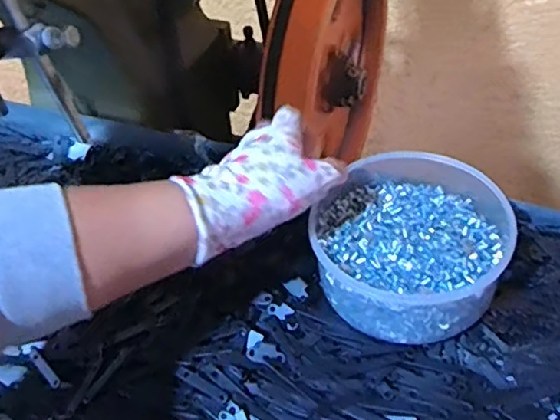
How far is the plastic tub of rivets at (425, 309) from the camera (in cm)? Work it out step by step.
Opposite edges: (309, 239), (517, 239)
Physical size: about 16.4 cm
Size in pixels = 517 - 309 = 208 px
Focal length: about 600 px
Depth = focal length * physical size / size in pixels = 600 * 16.4 / 208 = 47.3 cm
